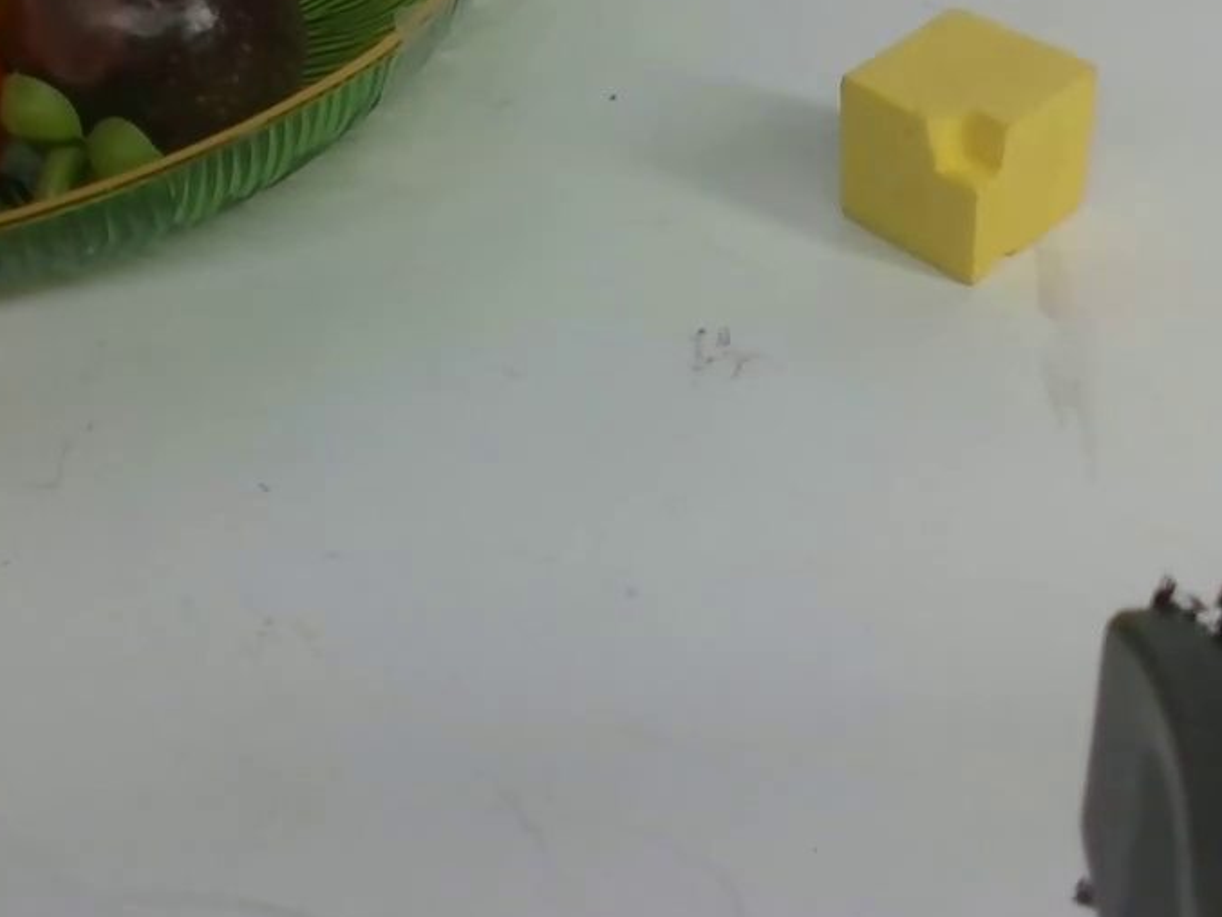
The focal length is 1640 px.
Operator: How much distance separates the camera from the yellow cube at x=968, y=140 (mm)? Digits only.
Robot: 309
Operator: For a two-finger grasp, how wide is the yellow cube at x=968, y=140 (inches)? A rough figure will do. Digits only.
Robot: 2
